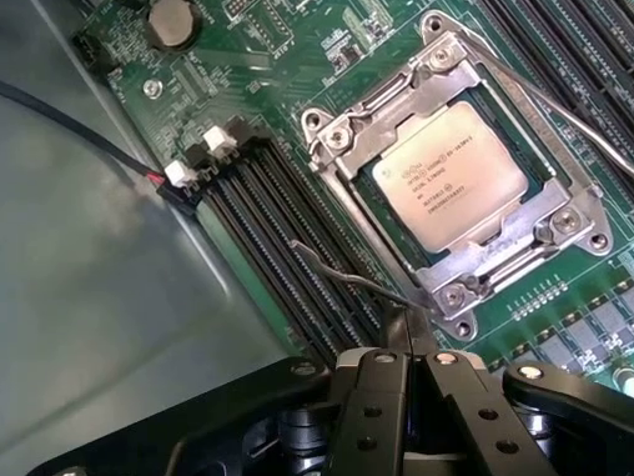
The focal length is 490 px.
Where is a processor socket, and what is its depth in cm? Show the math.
Pixel: (448, 179)
Opposite edges: (413, 132), (494, 234)
Size in the image = √((494 − 413)² + (234 − 132)²) = 130 px
Actual size ≈ 4.4 cm
Depth = focal length × actual size / size in the image = 490 × 4.4 / 130 = 16.6 cm
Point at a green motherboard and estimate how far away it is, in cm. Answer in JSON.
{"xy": [312, 1], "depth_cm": 18.2}
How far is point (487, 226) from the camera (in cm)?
16.6
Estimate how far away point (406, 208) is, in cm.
17.1
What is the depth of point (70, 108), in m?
0.181
